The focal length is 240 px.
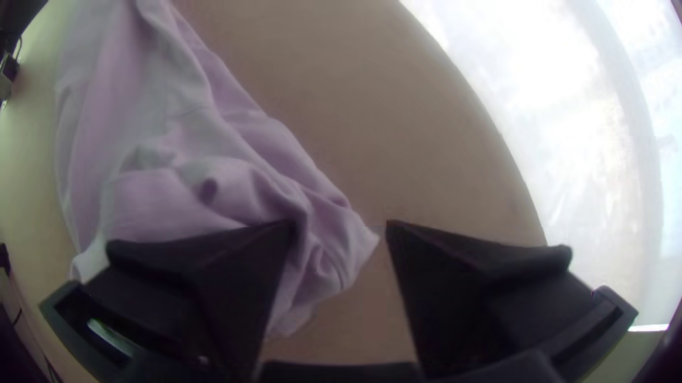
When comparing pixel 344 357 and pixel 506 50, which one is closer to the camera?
pixel 344 357

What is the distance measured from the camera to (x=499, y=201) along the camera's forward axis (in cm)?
20.9

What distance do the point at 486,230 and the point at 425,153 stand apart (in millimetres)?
99

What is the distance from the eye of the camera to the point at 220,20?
0.187m

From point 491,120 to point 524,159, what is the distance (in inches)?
2.72

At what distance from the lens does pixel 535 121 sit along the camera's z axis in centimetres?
25.6

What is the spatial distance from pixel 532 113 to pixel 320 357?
1.231 feet

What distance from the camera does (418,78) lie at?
0.711ft

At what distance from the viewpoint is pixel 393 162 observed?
0.627 feet

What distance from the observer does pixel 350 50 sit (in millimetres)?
207

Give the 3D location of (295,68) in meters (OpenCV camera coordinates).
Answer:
(-0.038, -0.079, 0.191)

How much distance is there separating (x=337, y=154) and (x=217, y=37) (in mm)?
155

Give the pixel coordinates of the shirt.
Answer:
(326, 248)

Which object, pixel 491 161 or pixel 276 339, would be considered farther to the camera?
pixel 491 161

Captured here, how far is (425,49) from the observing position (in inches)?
8.99

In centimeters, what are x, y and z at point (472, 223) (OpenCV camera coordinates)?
(12.0, 5.6, 19.6)

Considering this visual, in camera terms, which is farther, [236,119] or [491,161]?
[491,161]

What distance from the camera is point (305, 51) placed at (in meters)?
0.197
